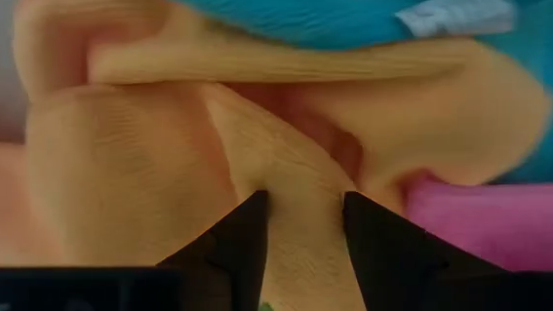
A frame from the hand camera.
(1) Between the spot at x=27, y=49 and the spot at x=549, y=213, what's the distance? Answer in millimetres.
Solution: 174
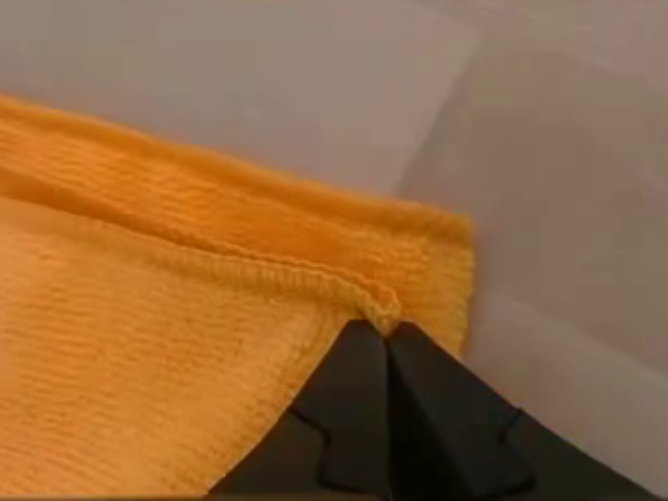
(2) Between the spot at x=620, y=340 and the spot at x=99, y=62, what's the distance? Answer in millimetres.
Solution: 132
